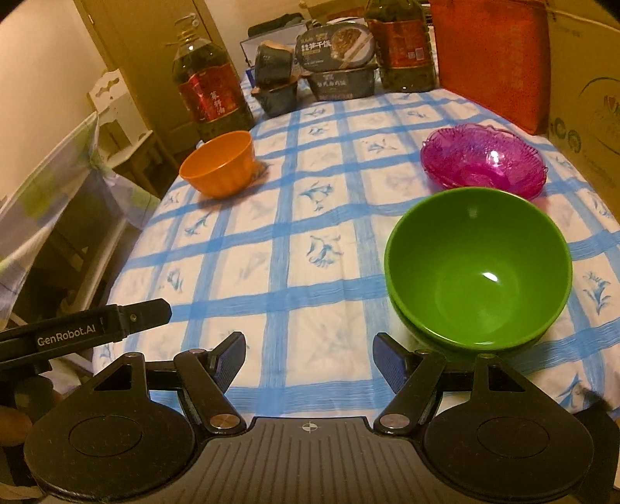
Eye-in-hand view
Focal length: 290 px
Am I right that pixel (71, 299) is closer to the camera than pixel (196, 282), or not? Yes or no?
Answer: no
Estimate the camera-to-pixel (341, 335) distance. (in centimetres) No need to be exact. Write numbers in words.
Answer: twenty-eight centimetres
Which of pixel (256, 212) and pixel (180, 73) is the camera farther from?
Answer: pixel (180, 73)
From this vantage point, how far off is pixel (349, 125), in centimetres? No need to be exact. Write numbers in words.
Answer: fifty-five centimetres
